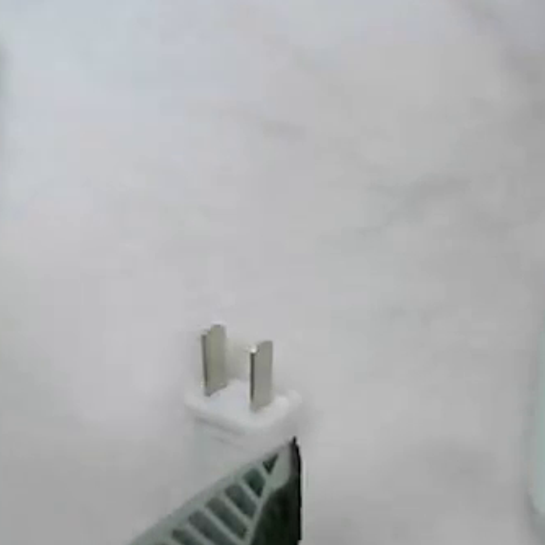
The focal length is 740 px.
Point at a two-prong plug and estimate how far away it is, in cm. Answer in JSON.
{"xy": [245, 420], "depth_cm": 15.1}
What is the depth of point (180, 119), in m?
0.136
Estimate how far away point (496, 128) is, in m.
0.132
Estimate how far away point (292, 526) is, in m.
0.121
